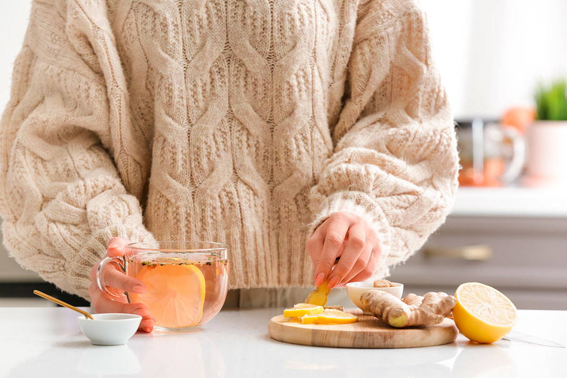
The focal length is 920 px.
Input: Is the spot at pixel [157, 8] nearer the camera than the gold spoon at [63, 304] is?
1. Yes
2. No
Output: 2
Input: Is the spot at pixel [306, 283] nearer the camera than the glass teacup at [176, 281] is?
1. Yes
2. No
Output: 2
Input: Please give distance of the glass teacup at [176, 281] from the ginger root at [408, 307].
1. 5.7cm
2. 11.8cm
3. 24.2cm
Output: 3
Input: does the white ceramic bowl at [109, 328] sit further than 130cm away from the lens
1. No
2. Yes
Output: 1
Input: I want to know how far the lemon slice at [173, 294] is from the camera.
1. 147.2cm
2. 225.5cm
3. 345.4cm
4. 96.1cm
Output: 4
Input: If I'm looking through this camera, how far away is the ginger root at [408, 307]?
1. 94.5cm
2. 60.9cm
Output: 1
